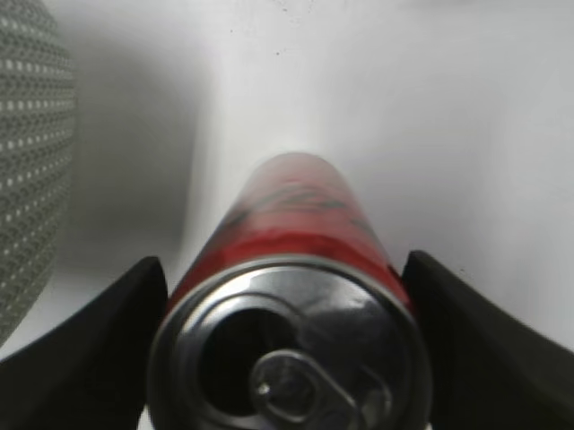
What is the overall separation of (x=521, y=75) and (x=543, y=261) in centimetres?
8.7

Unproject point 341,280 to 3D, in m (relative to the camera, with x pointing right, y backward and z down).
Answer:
(0.009, -0.076, 0.014)

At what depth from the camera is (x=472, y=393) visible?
79 millimetres

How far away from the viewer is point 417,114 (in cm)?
19.9

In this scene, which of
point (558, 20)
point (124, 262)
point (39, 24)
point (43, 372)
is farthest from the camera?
point (124, 262)

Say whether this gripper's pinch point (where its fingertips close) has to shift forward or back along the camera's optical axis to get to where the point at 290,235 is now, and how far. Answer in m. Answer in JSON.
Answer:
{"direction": "back", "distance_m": 0.036}

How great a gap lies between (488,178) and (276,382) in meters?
0.16

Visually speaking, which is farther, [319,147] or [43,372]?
[319,147]

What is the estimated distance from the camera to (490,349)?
7.4 cm

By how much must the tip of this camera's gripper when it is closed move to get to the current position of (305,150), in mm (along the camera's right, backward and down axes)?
(9, -83, -48)

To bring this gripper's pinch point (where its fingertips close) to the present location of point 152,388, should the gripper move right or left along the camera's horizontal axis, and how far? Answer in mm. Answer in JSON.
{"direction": "left", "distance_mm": 23}

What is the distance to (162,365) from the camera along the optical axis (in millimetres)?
79

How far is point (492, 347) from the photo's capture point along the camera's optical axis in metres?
0.07

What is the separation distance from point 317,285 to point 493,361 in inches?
1.19

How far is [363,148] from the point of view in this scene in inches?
8.00

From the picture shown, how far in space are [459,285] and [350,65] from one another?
126 millimetres

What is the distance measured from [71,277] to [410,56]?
0.634 feet

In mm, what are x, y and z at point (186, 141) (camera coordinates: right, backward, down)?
(-48, -205, -27)

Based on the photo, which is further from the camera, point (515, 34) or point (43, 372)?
point (515, 34)

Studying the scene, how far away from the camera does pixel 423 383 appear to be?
3.08 inches

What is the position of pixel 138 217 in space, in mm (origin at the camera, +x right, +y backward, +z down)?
(-73, -214, 9)

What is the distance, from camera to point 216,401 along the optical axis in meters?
0.08

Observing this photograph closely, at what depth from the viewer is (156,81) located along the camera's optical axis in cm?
20.0

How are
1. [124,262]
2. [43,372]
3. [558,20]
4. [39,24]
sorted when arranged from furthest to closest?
[124,262] → [558,20] → [39,24] → [43,372]

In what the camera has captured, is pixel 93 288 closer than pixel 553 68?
No

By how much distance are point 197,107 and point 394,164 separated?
94mm

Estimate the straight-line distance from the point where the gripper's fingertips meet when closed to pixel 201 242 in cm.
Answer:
10.3
